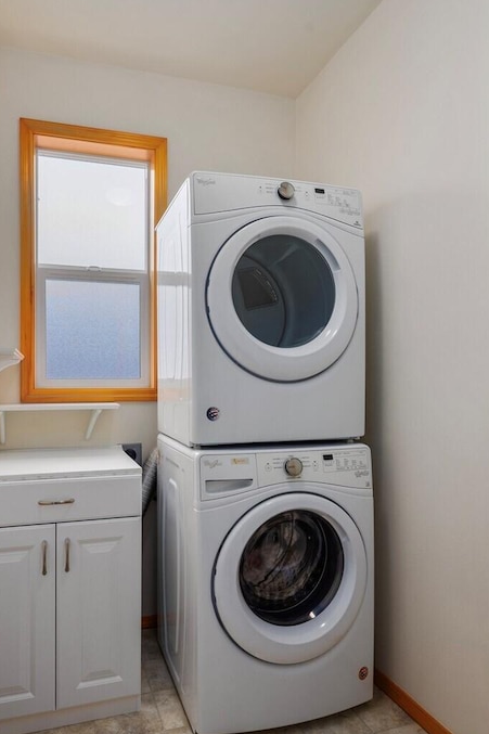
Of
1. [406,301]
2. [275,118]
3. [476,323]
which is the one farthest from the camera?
[275,118]

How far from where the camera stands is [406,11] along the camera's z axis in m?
2.00

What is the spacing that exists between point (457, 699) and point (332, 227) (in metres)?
1.61

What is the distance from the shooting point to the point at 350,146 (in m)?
2.33

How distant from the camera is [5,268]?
2318 mm

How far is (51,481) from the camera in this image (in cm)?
173

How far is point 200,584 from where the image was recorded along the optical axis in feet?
5.33

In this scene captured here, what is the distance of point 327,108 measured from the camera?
2.54 m

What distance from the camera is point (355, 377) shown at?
6.24 feet

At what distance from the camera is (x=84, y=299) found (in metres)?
2.49

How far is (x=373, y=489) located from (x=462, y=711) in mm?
772

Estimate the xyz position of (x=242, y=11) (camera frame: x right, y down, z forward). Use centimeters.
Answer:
(-1, -142, 219)

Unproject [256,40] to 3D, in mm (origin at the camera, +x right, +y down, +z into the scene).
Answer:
(46, -1409, 2365)

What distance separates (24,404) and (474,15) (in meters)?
2.08

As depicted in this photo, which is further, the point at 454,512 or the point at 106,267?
the point at 106,267

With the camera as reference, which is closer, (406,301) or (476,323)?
(476,323)

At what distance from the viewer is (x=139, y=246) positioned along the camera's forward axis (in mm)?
2609

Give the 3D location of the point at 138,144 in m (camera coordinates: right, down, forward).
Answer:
(-0.51, -1.05, 2.54)

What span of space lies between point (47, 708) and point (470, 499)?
1553 mm

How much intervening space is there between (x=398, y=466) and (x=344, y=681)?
774mm

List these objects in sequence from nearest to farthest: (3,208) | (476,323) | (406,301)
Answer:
(476,323) → (406,301) → (3,208)

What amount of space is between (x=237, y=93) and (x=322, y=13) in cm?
63

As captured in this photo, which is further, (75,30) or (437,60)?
(75,30)
